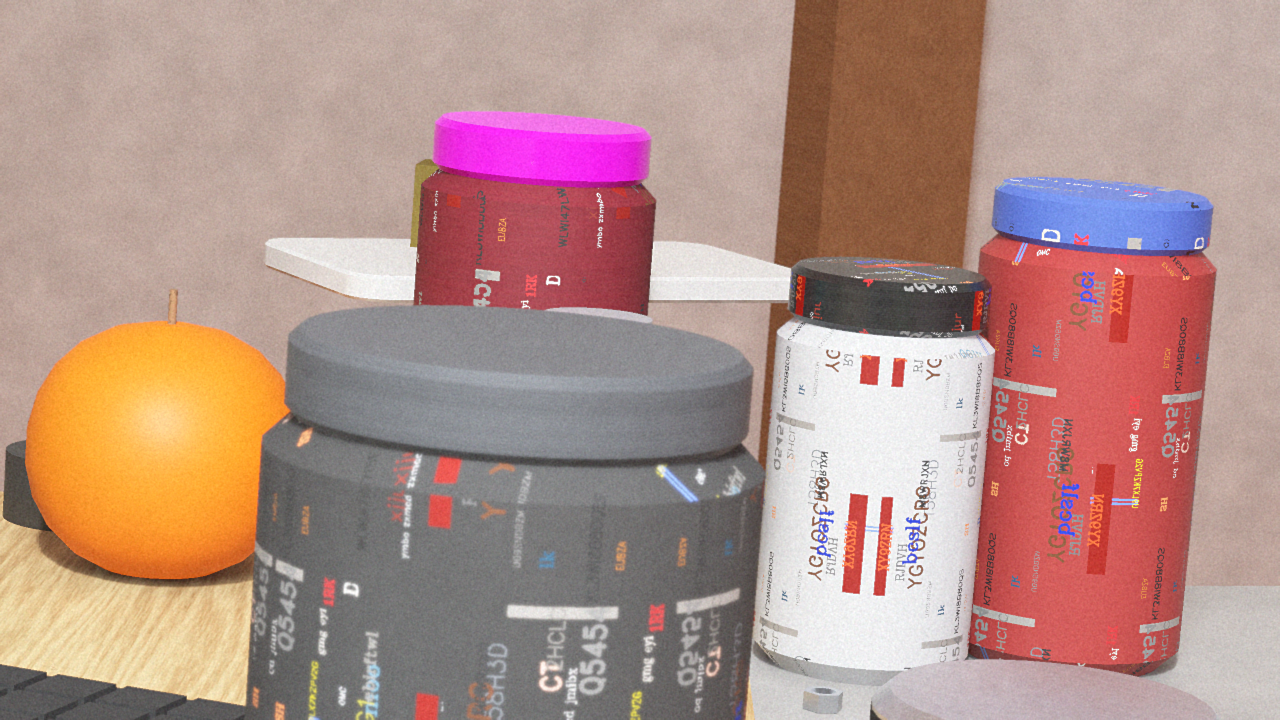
Input: What is the distance between the camera and the nut at x=822, y=699? Give it in centimetres. Tell me briefly.
Output: The camera is 95.8cm from the nut at x=822, y=699.
Input: What is the distance between the camera and the surface at x=764, y=436? Give it in centimetres. Tell me briefly.
Output: The camera is 293.6cm from the surface at x=764, y=436.
Input: What is the distance between the camera and the jar at x=1091, y=421? Give it in centimetres. Tell me briefly.
Output: The camera is 100.4cm from the jar at x=1091, y=421.
Input: What is the distance between the camera and the surface at x=120, y=365? Give it in centimetres. Tell me briefly.
Output: The camera is 102.9cm from the surface at x=120, y=365.
Input: What is the distance between the camera and the surface at x=1157, y=144? Give it in centimetres. Tell me briefly.
Output: The camera is 345.3cm from the surface at x=1157, y=144.
Input: What is the distance between the camera and the surface at x=759, y=664? Give it in centimetres. Tell me briefly.
Output: The camera is 101.0cm from the surface at x=759, y=664.
